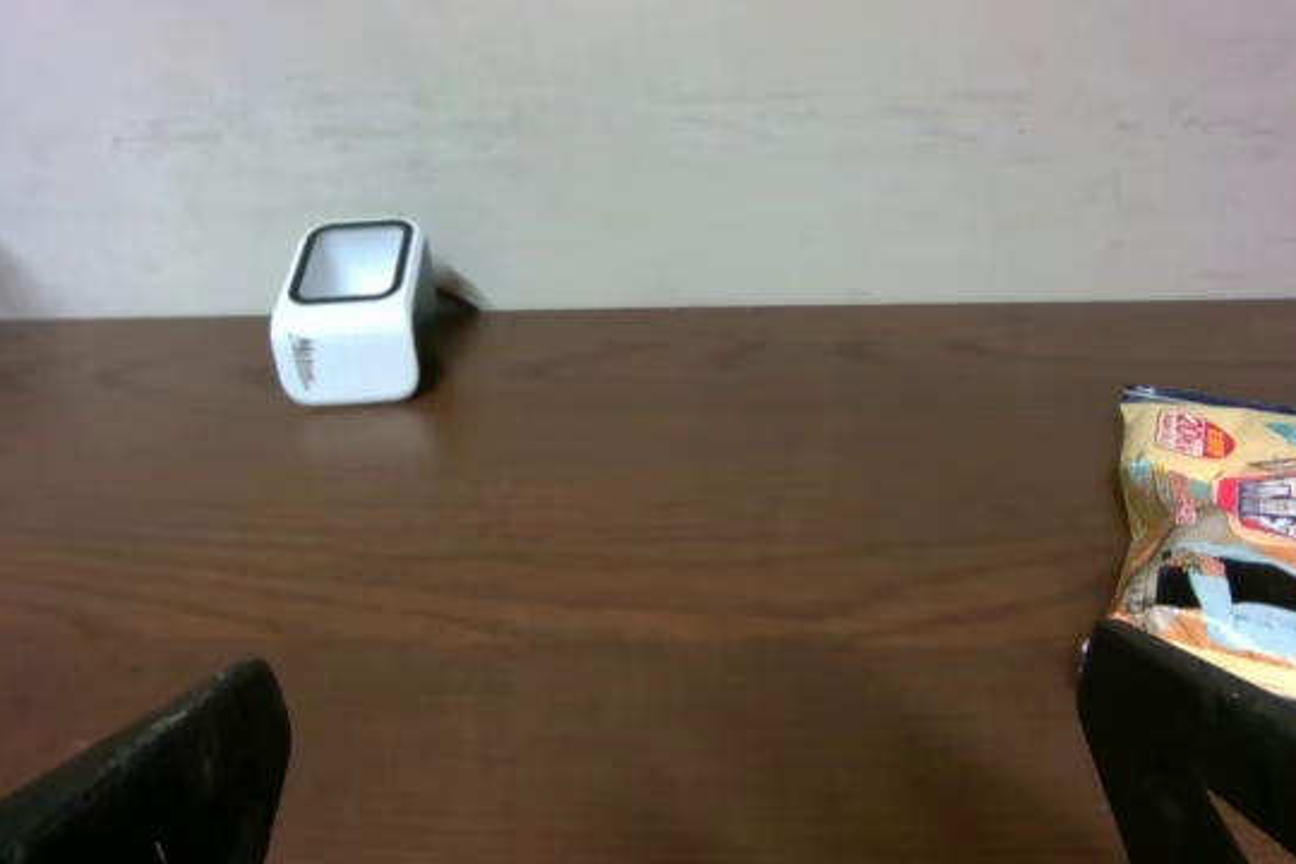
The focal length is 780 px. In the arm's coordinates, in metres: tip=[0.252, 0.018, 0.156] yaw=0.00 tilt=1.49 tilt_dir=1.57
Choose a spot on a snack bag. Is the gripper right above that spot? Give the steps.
Snack bag: at (1263, 584)
Spot straight below the gripper: below the image
Error right in the image ≈ 0.207 m
Error up in the image ≈ 0.145 m
Image right, in the arm's axes = (cos(yaw), sin(yaw)) = (cos(0.00), sin(0.00)) = (1.000, 0.000)
Image up, in the arm's axes = (-sin(yaw), cos(yaw)) = (0.000, 1.000)
Move = error right · image right + error up · image up = 0.207 · (1.000, 0.000) + 0.145 · (0.000, 1.000) = (0.207, 0.145) m
Target = tip + move = (0.252, 0.018) + (0.207, 0.145) = (0.459, 0.163) m
Length of the move = √(0.207² + 0.145²) = 0.253 m
Lined up (within 0.02 m)? 0.253 ≥ 0.02, so no
